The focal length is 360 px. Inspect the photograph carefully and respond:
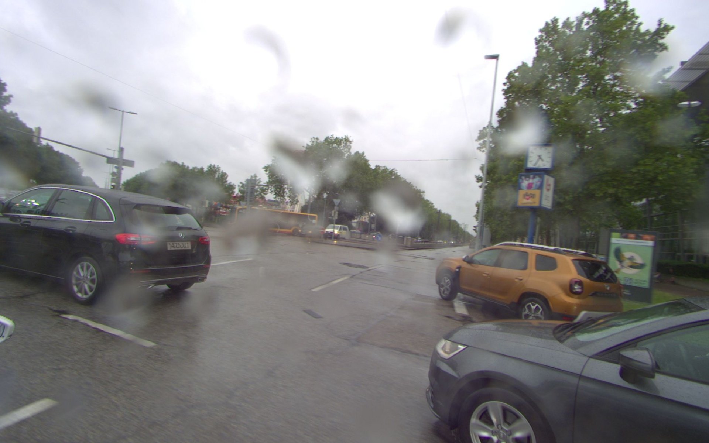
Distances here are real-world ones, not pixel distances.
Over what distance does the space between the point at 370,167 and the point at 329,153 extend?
897cm

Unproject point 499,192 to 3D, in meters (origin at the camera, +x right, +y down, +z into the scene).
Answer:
(9.76, -2.52, 24.74)

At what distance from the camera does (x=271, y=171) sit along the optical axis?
5905cm

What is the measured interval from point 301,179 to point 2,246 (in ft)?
172

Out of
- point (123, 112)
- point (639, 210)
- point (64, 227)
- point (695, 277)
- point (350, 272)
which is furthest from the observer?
point (123, 112)

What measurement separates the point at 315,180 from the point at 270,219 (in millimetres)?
15063

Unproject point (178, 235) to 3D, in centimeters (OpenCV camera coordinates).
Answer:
(-254, 5, 521)

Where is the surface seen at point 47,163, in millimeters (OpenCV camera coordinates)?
(-61844, -13100, 72923)

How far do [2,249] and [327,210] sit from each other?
5866 cm

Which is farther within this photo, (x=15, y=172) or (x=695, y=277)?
(x=15, y=172)

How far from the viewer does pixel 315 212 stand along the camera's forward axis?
6248 cm

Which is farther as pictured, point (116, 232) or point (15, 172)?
point (15, 172)

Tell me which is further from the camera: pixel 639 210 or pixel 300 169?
pixel 300 169

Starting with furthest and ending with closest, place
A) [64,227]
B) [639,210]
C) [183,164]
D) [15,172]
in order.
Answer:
[15,172] > [183,164] > [639,210] > [64,227]

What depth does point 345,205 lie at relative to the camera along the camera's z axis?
232 feet

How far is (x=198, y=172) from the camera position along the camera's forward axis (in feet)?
189

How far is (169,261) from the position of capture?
5.14 meters

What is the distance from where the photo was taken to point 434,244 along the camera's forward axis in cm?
6298

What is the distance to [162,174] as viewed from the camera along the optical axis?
6299cm

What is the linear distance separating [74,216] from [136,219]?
4.61ft

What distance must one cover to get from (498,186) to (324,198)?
44.8m

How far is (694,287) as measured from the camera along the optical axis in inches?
940

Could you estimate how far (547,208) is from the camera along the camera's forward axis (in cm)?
1409
